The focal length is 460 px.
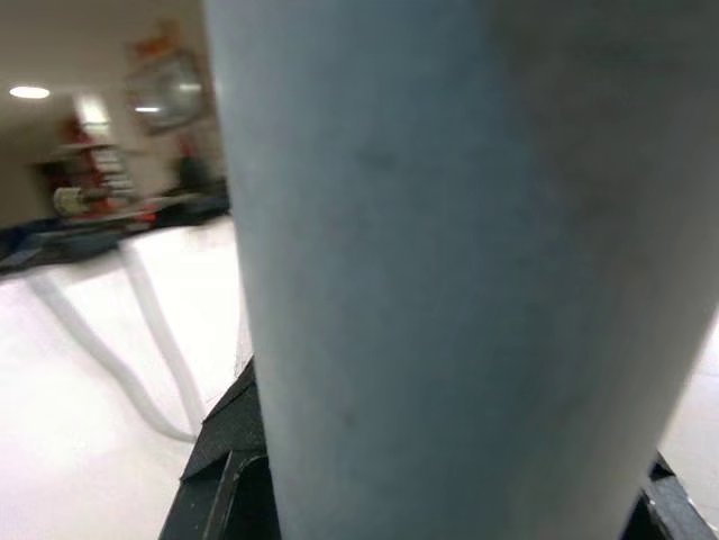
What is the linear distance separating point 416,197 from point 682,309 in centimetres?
3.8

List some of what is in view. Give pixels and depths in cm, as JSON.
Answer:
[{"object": "leg", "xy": [448, 270], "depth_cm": 5.1}]

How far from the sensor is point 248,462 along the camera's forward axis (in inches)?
2.67

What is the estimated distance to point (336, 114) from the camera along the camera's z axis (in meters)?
0.05

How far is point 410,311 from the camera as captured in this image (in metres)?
0.05

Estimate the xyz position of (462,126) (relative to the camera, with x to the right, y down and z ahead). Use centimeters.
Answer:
(1.1, -1.4, 4.6)

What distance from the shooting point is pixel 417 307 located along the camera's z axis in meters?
0.05

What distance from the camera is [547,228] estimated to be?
0.161 ft

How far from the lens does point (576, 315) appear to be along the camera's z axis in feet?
0.17

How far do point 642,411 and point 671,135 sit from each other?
1.45 inches

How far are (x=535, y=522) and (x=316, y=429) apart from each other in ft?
0.11

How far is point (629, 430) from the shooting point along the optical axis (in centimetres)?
6.1

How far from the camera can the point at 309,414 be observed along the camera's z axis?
6.2 cm

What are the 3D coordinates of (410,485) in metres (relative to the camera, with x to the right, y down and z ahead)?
(0.007, 0.029, 0.060)
